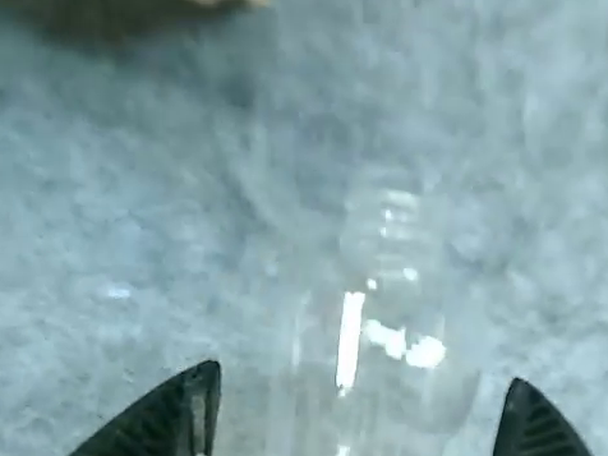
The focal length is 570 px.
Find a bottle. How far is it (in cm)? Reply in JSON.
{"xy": [373, 397], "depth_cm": 14.2}
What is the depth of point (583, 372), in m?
0.141
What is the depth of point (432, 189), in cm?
12.3
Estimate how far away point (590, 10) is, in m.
0.108
